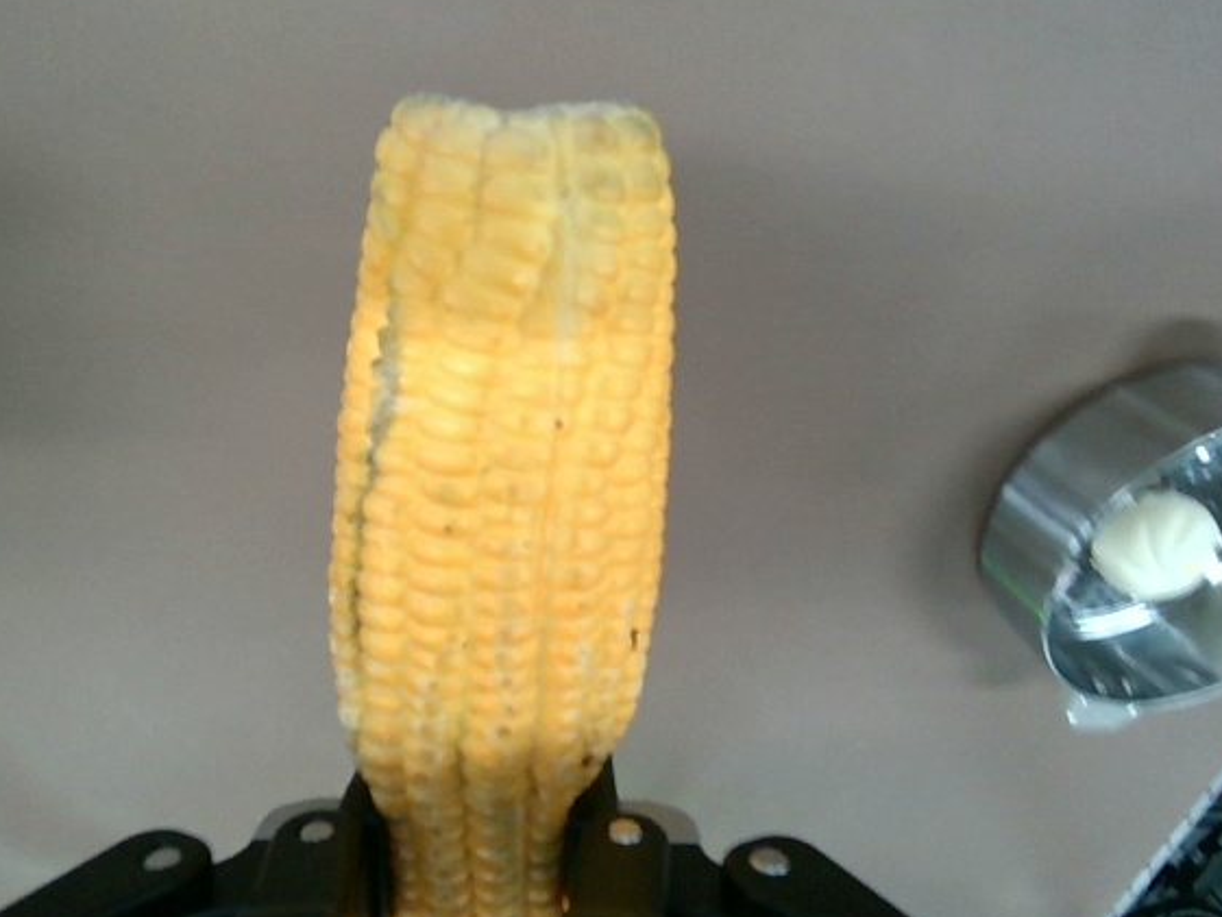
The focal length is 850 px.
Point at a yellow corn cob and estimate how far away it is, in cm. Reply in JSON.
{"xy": [506, 417], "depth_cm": 10.4}
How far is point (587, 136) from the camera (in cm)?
10.4
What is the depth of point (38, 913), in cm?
9.8
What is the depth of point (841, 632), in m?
0.640
